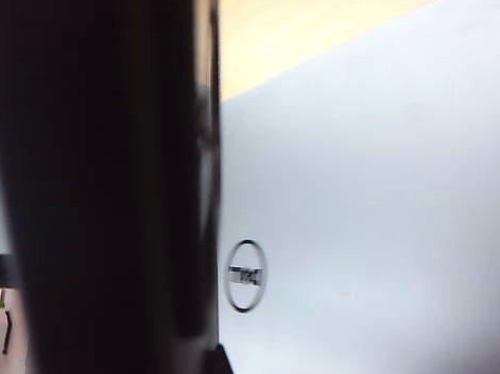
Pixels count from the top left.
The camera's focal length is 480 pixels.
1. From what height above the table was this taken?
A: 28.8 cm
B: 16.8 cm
B
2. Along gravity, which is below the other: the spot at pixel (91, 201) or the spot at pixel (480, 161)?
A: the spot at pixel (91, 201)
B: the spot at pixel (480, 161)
B
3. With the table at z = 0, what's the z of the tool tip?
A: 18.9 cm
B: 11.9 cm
B
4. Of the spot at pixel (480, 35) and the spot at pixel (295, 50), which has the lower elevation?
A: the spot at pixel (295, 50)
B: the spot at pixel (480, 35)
A
